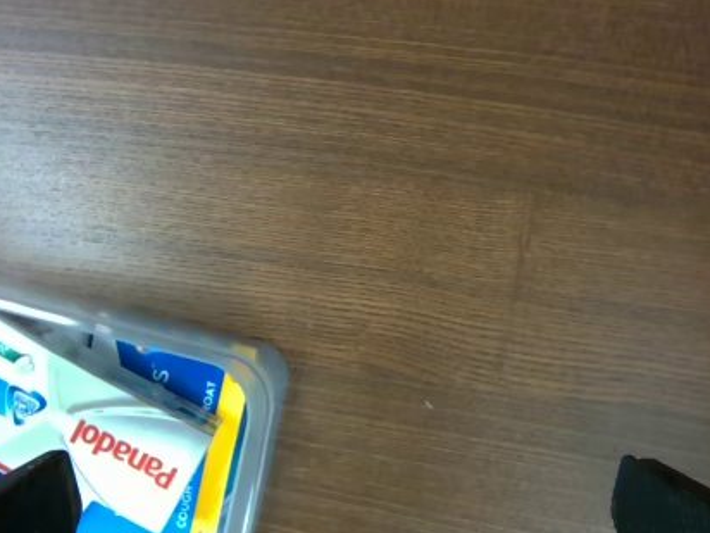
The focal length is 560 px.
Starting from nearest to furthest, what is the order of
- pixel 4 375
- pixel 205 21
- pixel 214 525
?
pixel 4 375, pixel 214 525, pixel 205 21

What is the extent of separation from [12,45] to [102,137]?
0.074m

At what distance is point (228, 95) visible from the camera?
0.299m

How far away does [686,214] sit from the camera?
27.7 centimetres

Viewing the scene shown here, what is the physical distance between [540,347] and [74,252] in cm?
25.2

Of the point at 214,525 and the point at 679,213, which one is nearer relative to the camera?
the point at 214,525

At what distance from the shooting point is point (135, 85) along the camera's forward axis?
0.304m

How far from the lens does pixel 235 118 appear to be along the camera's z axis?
0.979 ft

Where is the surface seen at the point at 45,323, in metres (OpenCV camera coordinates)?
(-0.140, 0.026, 0.252)

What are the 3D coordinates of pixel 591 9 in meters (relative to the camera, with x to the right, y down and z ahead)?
(0.121, -0.131, 0.284)

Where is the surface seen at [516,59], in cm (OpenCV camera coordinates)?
(8.3, -10.6, 28.7)

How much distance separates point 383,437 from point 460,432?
0.040 metres

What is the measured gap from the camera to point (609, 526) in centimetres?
27.6

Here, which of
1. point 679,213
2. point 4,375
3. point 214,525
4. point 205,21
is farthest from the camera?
point 205,21

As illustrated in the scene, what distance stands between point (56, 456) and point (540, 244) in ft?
0.802

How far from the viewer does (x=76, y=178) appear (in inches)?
12.00

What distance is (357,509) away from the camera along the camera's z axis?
0.942ft

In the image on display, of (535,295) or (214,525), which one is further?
(535,295)

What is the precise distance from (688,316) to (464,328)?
0.112 m

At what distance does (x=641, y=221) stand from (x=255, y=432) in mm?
222

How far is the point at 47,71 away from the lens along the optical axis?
0.308m

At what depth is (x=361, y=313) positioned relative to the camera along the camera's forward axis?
0.950ft

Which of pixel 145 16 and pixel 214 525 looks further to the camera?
pixel 145 16
